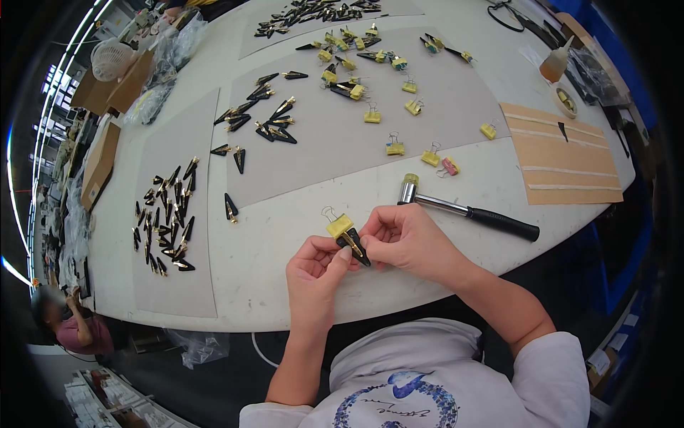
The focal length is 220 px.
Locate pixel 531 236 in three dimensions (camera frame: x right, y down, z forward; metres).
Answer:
(0.304, 0.033, 0.240)

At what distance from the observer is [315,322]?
222 mm

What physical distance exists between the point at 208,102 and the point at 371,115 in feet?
1.41

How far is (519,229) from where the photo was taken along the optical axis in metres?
0.25

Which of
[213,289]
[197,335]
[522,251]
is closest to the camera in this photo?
[522,251]

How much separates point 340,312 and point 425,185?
0.718 ft

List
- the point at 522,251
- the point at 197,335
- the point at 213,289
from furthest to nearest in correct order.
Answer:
the point at 197,335 → the point at 213,289 → the point at 522,251

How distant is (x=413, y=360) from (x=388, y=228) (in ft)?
0.77

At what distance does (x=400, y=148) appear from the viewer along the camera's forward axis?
0.31 m

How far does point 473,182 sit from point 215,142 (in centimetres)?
49.7

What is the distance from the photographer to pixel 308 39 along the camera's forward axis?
1.401 ft

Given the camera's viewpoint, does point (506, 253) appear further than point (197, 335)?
No

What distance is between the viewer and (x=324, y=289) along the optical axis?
223 millimetres

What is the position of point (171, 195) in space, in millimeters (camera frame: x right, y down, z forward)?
(-385, -48, 406)

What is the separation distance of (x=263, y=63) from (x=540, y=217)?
0.68m

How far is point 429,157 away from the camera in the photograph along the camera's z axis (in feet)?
0.97

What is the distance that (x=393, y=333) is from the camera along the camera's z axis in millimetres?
354

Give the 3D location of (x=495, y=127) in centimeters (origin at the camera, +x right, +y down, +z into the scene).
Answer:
(28.1, -15.6, 29.1)

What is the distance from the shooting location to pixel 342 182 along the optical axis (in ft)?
1.07

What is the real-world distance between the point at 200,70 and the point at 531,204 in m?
0.93

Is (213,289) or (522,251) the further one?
(213,289)

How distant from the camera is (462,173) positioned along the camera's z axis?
11.48 inches
